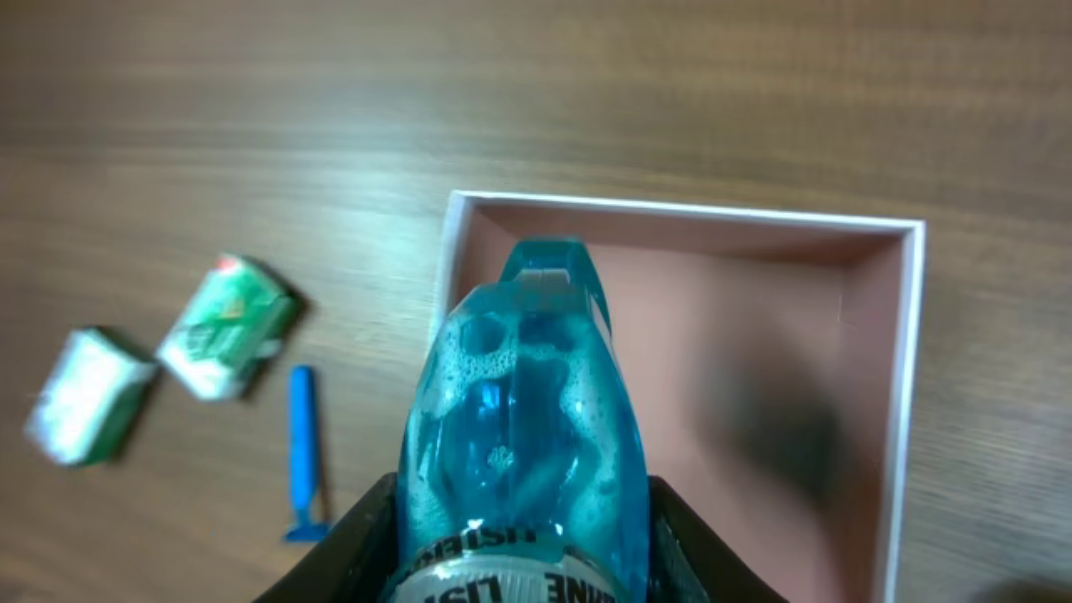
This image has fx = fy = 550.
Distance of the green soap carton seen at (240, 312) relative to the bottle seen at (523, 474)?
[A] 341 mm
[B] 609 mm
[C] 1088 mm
A
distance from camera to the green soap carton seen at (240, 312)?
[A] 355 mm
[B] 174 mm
A
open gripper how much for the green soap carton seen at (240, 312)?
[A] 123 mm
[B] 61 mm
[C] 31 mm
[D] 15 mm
B
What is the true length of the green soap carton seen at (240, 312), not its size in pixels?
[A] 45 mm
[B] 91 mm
B
